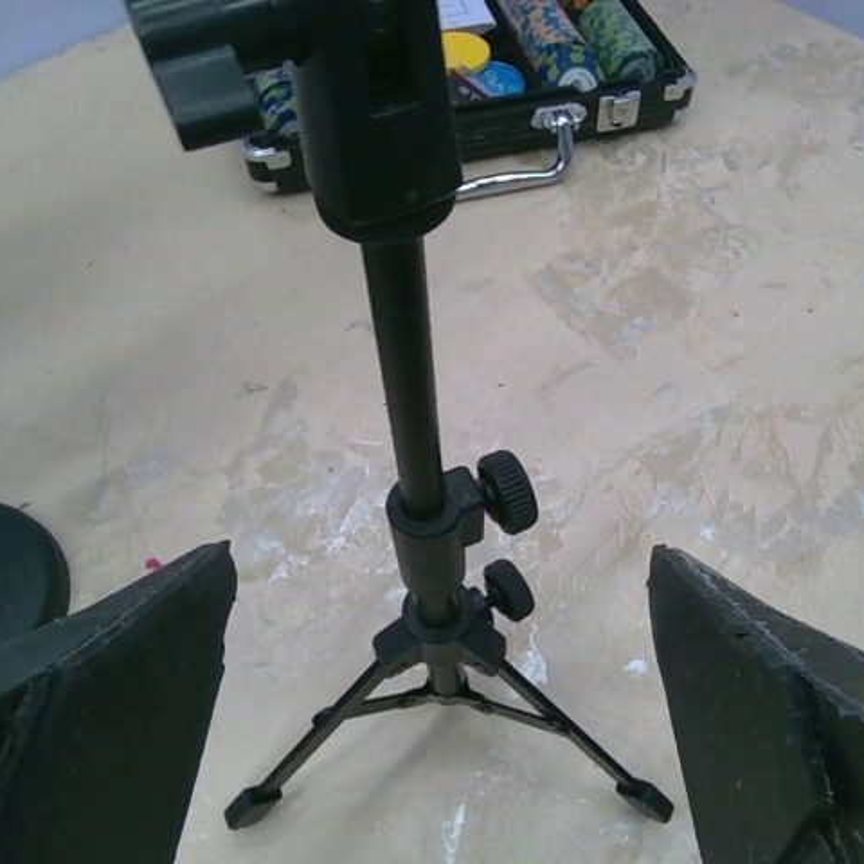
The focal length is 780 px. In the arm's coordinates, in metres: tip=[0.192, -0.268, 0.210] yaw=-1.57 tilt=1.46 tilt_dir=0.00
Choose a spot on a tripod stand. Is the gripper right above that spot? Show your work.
Tripod stand: at (360, 45)
Where the gripper would land: (456, 784)
Offset right in the picture ≈ -0.010 m
Offset up in the picture ≈ 0.037 m
Picture right, in the arm's axes = (cos(yaw), sin(yaw)) = (cos(-1.57), sin(-1.57)) = (0.001, -1.000)
Picture up, in the arm's axes = (-sin(yaw), cos(yaw)) = (1.000, 0.001)
Move = offset right * picture right + offset up * picture up = -0.010 * (0.001, -1.000) + 0.037 * (1.000, 0.001) = (0.037, 0.010) m
Goal = tip + move = (0.192, -0.268) + (0.037, 0.010) = (0.229, -0.258) m
Length of the move = sqrt(0.037^2 + 0.010^2) = 0.038 m
Lined up (within 0.02 m)? 0.038 >= 0.02, so no
